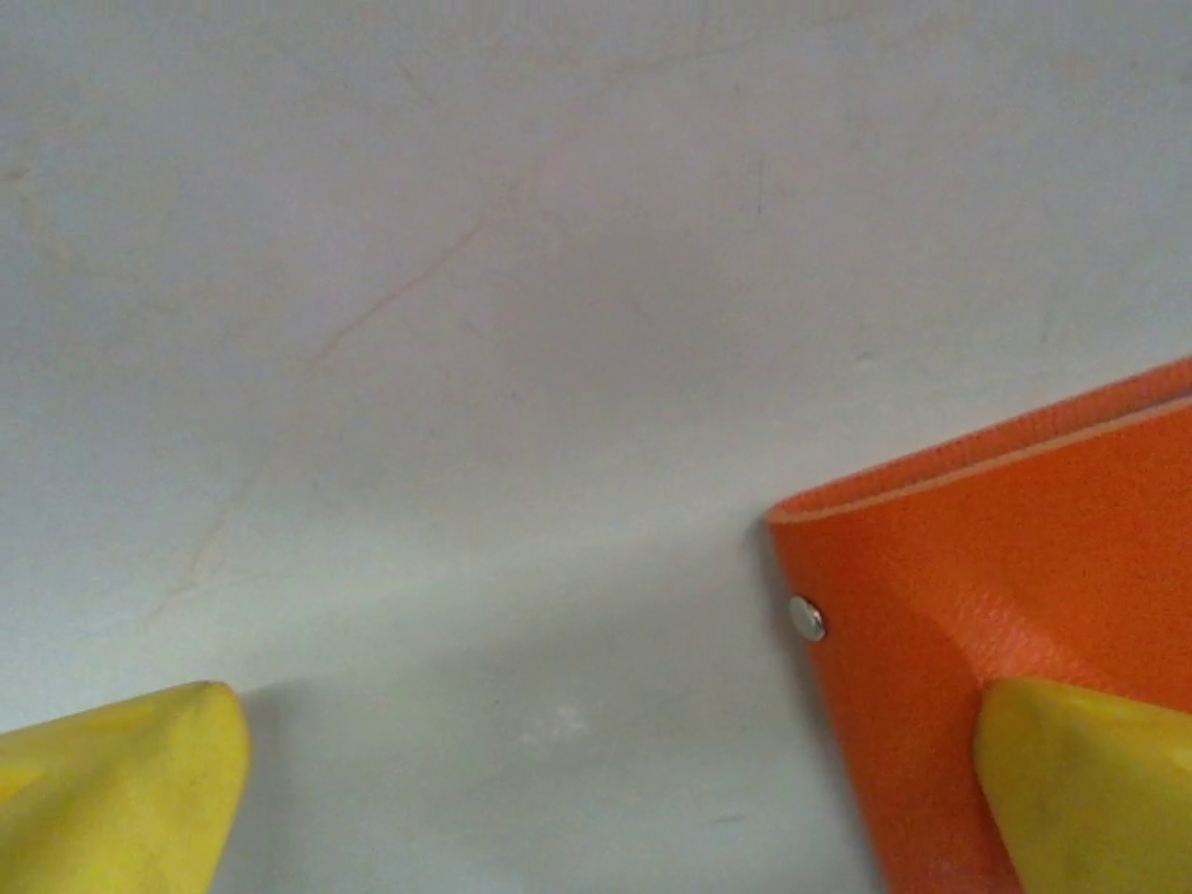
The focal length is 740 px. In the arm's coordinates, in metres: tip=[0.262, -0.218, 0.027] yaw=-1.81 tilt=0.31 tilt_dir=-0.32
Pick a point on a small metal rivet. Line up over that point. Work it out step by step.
Small metal rivet: at (807, 619)
Spot straight below the gripper: (606, 678)
Offset right in the picture ~ 0.026 m
Offset up in the picture ~ 0.012 m
Picture right, in the arm's axes = (cos(yaw), sin(yaw)) = (cos(-1.81), sin(-1.81)) = (-0.237, -0.972)
Picture up, in the arm's axes = (-sin(yaw), cos(yaw)) = (0.972, -0.237)
Move = offset right * picture right + offset up * picture up = 0.026 * (-0.237, -0.972) + 0.012 * (0.972, -0.237) = (0.006, -0.028) m
Goal = tip + move = (0.262, -0.218) + (0.006, -0.028) = (0.268, -0.246) m
Length of the move = sqrt(0.006**2 + (-0.028)**2) = 0.029 m
Lined up before moving (within 0.02 m)? 0.029 >= 0.02, so no
